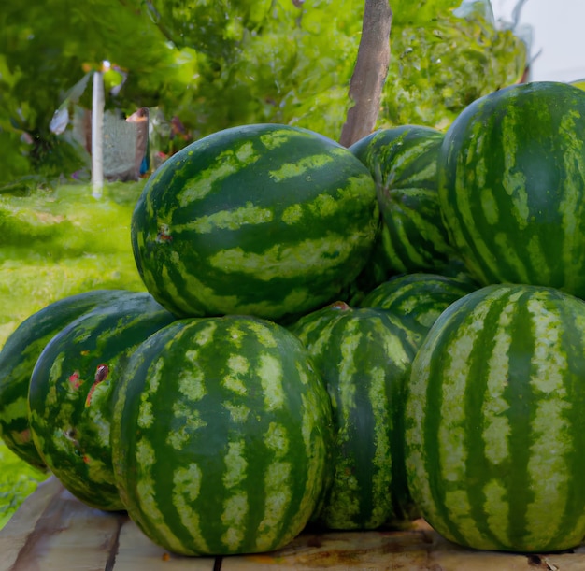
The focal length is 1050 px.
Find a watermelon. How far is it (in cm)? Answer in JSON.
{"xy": [254, 224], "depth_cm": 128.3}
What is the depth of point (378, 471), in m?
1.259
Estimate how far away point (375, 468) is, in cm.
125.9
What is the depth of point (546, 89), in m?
1.248
